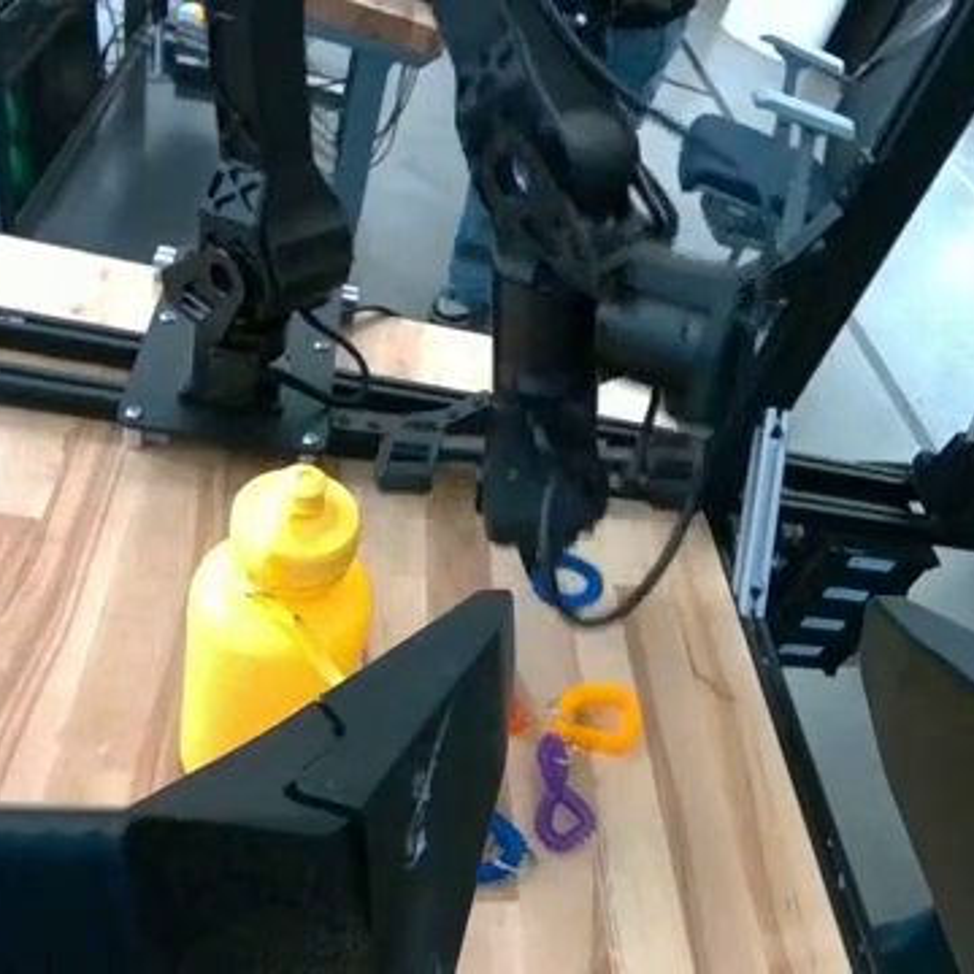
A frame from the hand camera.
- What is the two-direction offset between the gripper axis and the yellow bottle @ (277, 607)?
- 14.0 cm to the left / 10.0 cm down
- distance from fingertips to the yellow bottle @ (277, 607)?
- around 26.8 cm
